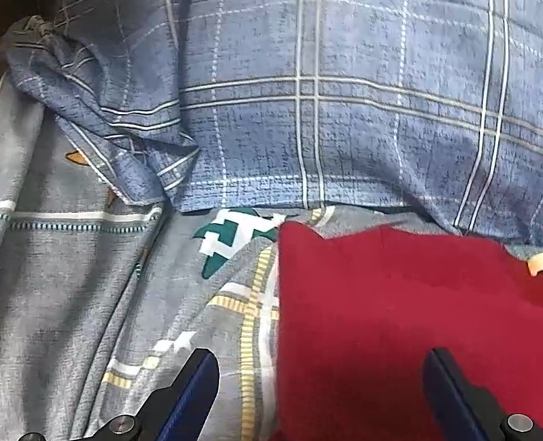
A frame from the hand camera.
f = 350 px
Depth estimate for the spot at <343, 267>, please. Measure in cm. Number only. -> 19.1
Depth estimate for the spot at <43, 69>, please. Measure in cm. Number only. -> 24.9
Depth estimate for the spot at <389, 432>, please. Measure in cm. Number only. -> 11.9
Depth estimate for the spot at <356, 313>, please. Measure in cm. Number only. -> 16.0
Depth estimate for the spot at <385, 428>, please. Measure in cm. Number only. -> 12.0
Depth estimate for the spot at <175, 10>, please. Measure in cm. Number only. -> 24.9
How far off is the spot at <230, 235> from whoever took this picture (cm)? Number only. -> 26.8
